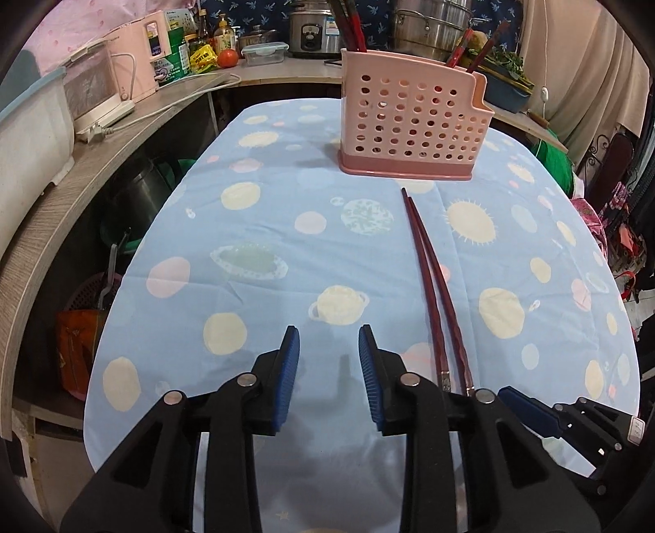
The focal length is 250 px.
[request] the depth at the point at (259, 363)? Round it.
[reply] 9 cm.
[request] Is it the point at (364, 306) or the point at (330, 231) that's closer to the camera?
[reply] The point at (364, 306).
[request] So how far away from us is the point at (524, 254) in this picture? Round it.
[reply] 22 cm.
[request] the depth at the point at (263, 431)? Round it.
[reply] 6 cm.
